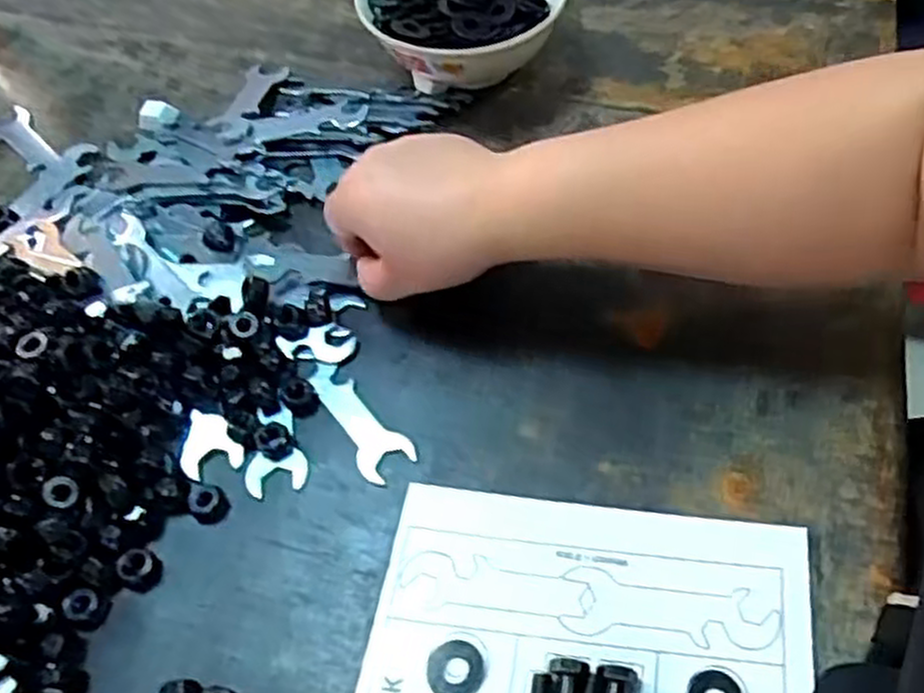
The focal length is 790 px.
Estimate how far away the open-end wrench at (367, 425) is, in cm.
41.2
